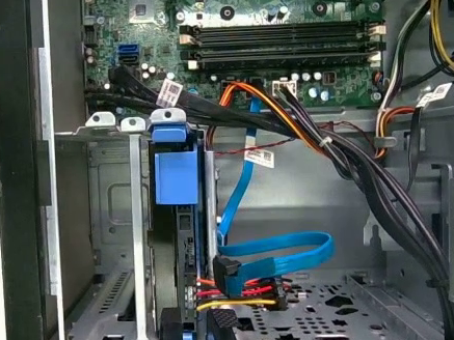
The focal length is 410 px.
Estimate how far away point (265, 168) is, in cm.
36.1
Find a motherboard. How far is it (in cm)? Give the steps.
Location: (203, 2)
Edges: (84, 11), (382, 11)
Size in pixels = 382 - 84 = 298 px
Actual size ≈ 24.5 cm
Distance from the camera = focal length * actual size / size in pixels = 410 * 24.5 / 298 = 33.7 cm
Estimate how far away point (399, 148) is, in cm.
31.2
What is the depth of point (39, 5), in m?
0.196
